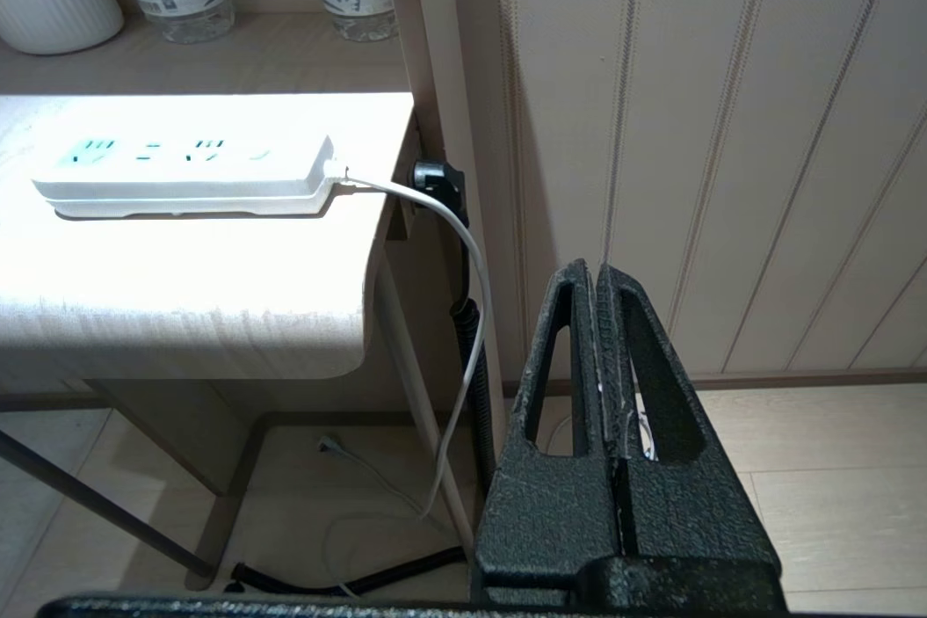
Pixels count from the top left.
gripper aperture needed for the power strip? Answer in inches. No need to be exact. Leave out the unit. 2
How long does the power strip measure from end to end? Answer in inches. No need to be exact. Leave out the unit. 6
